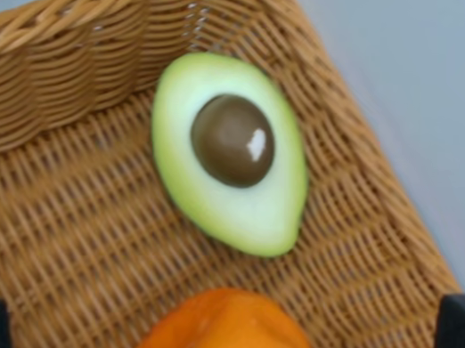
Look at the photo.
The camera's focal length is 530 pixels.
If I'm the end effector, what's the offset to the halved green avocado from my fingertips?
Right by 0.4 centimeters; up by 1.0 centimeters; forward by 9.0 centimeters
